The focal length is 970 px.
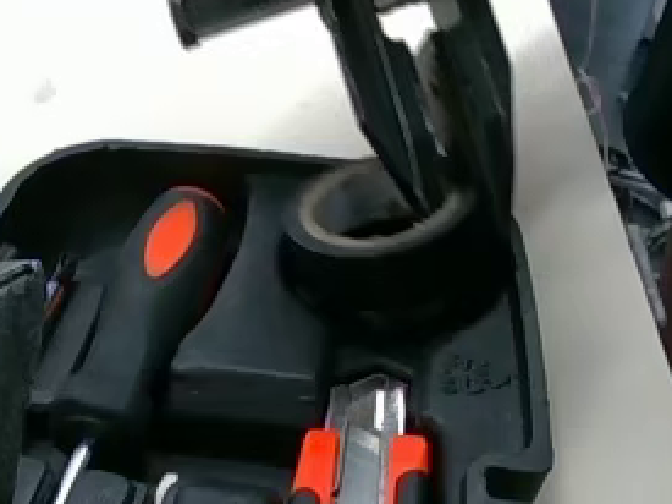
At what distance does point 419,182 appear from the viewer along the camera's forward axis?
244 mm

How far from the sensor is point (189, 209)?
257 millimetres

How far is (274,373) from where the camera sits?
216 mm

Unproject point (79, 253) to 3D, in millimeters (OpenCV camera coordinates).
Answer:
(-71, 1, 268)

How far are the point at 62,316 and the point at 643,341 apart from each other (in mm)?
163

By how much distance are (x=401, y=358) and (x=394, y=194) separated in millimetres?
49

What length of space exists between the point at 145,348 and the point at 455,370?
71 millimetres

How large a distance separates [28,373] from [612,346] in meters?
0.21

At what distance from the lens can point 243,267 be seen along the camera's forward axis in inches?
9.65

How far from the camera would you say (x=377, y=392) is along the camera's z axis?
0.22 metres

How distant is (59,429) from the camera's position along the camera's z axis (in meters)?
0.21

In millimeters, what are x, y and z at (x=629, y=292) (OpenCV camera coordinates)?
(90, 13, 296)

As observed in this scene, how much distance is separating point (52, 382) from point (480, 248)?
0.353 feet

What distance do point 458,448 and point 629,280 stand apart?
0.407 feet

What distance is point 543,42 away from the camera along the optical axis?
18.53 inches

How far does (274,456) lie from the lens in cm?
21.6

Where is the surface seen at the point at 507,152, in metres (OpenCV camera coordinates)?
(0.043, -0.025, 0.249)

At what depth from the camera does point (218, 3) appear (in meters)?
0.27
